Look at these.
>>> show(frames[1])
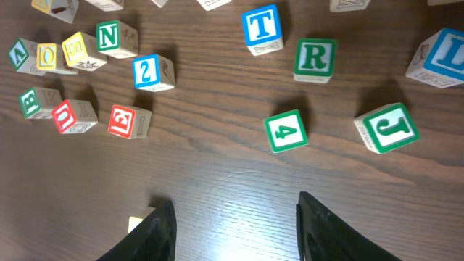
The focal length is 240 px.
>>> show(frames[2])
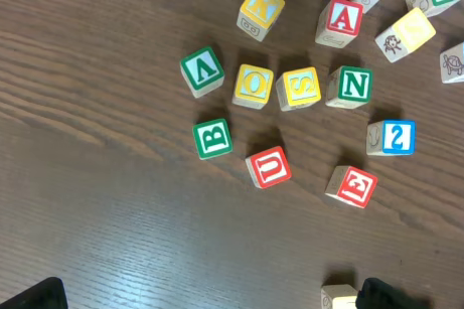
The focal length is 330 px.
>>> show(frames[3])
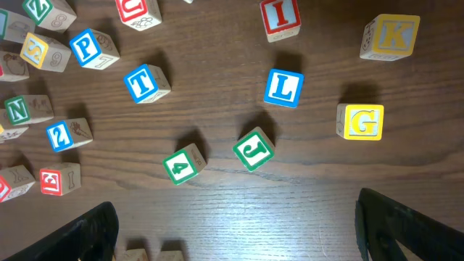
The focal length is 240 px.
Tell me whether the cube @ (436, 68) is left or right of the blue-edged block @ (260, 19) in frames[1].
Right
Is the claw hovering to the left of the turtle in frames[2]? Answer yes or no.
Yes
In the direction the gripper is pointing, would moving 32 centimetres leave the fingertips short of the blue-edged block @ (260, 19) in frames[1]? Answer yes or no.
No
